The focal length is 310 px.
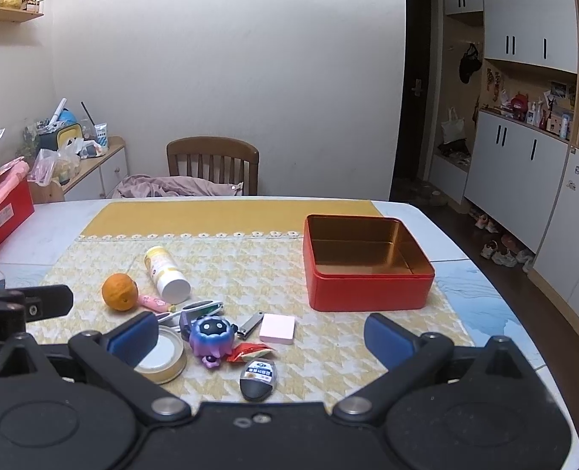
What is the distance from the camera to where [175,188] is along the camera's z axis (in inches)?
47.36

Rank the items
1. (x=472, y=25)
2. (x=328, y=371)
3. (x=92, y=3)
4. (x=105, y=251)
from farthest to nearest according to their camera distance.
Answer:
(x=472, y=25) > (x=92, y=3) > (x=105, y=251) > (x=328, y=371)

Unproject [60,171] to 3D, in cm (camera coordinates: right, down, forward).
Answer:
(-70.5, -20.3, 78.3)

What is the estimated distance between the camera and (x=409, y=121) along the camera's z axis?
9.789ft

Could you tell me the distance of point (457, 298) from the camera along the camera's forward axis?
0.476 meters

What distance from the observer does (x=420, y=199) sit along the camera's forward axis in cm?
282.8

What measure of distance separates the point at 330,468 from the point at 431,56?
11.583 feet

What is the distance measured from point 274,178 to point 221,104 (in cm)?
42.1

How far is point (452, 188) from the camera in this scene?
2.736 m

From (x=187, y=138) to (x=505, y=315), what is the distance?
1.289 meters

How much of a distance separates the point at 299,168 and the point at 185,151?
20.84 inches

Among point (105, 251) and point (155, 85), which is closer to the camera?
point (105, 251)

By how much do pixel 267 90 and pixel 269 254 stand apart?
970mm

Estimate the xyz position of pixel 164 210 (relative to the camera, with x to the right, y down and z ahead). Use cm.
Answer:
(-29.0, -5.7, 69.9)

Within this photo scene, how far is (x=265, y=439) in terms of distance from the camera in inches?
1.86

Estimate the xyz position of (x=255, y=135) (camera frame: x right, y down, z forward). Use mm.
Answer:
(-147, -443, 1362)

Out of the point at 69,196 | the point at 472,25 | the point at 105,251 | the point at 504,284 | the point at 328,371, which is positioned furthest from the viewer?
the point at 472,25

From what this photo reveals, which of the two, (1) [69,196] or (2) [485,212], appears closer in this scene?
(1) [69,196]

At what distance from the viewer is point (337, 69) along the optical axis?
4.138ft

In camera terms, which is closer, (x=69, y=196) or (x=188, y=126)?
(x=69, y=196)

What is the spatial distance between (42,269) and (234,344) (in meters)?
0.425

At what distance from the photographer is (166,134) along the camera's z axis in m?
1.295

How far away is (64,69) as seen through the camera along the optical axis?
103.4 centimetres
